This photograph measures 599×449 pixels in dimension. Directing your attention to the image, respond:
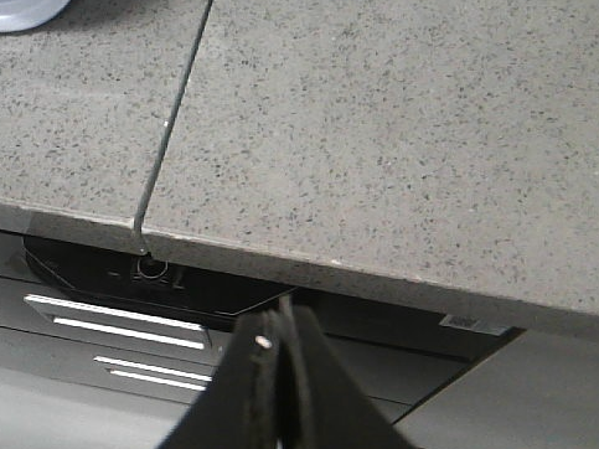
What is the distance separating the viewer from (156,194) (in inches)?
11.94

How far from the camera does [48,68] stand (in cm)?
33.3

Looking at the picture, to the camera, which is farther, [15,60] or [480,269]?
[15,60]

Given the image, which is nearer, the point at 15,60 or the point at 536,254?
the point at 536,254

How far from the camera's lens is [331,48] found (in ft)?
1.14

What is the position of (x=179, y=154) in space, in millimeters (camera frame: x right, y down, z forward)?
(-63, -37, 314)

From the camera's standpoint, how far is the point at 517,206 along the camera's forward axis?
12.20 inches

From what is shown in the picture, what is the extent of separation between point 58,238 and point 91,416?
883mm

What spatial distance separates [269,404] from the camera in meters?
0.09

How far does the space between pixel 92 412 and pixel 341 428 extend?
1129mm

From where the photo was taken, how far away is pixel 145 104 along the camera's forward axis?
0.33 m

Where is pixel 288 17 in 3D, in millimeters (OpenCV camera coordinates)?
(-7, -122, 356)

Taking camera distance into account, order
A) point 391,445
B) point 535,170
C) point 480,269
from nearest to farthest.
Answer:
point 391,445, point 480,269, point 535,170

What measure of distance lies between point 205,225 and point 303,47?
0.12 metres

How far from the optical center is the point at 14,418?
108.8 cm

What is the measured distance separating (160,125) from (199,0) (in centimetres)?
9.1

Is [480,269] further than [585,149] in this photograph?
No

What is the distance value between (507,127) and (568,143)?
1.23 inches

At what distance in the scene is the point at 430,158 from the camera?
1.049 ft

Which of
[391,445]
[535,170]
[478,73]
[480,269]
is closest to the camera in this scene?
[391,445]

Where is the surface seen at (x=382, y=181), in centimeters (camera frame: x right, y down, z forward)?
(4.2, -2.2, 31.2)

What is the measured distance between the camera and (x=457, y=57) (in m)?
0.35

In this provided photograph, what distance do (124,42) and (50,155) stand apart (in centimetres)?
8.2
